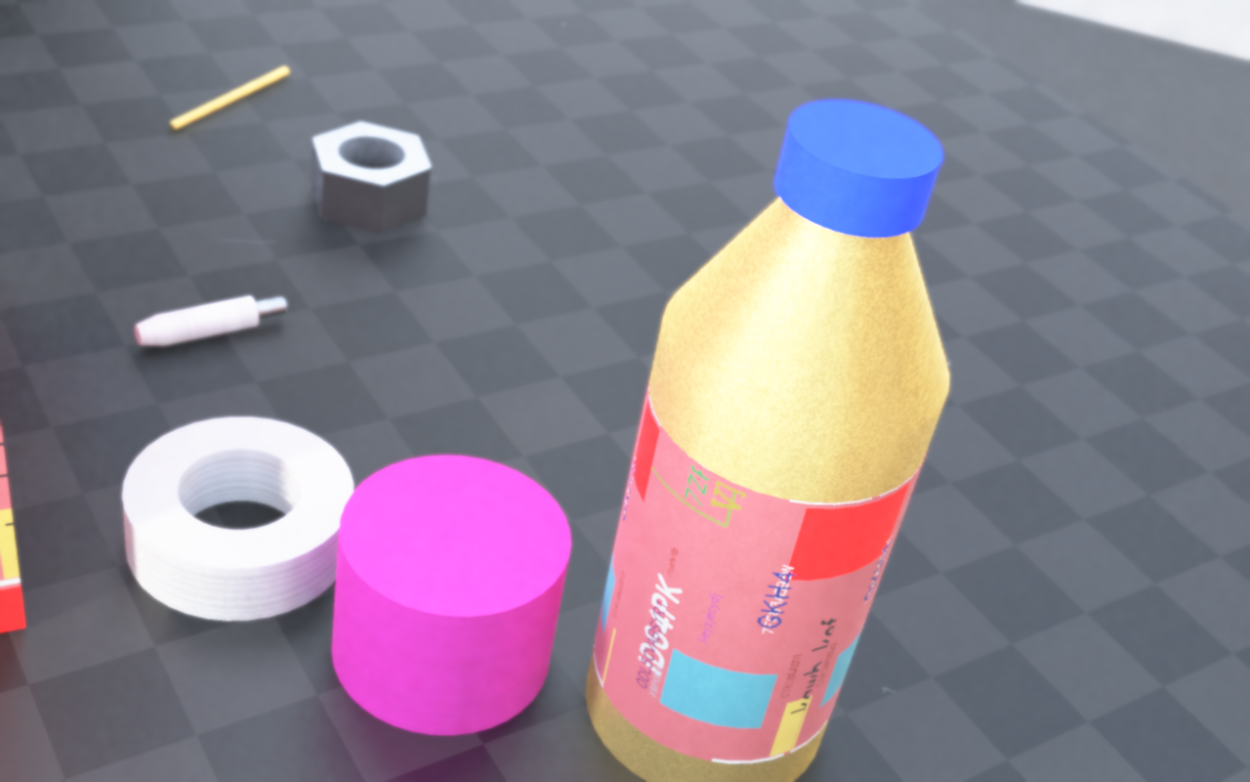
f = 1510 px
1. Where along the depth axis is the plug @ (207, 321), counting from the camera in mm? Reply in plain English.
I'd estimate 472 mm.
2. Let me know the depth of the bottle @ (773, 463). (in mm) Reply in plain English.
Estimated at 302 mm.
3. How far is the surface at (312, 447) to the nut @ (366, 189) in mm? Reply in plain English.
roughly 143 mm
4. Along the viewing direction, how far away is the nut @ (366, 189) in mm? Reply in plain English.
The depth is 530 mm.
